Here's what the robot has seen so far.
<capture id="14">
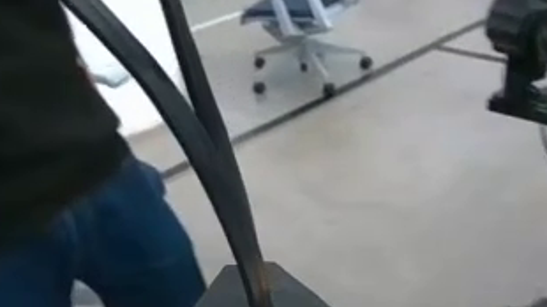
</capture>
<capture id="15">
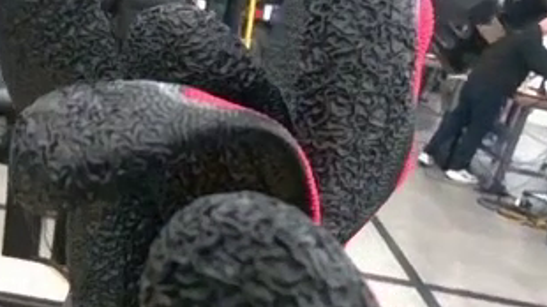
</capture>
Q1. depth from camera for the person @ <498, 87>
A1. ~4.80 m.

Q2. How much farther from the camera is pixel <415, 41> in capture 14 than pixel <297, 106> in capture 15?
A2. 3.53 m.

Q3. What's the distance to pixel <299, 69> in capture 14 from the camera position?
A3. ~3.45 m.

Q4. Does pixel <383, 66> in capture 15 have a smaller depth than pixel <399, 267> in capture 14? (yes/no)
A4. Yes.

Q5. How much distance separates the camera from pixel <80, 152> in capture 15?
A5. ~0.07 m.

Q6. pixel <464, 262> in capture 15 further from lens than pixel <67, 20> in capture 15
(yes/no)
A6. Yes.

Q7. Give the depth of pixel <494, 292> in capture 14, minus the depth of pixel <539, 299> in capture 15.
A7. -1.56 m.

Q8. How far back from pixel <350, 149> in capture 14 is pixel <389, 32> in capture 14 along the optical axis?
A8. ~1.23 m.

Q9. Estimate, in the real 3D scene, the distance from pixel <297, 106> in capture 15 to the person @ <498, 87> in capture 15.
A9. ~5.03 m.

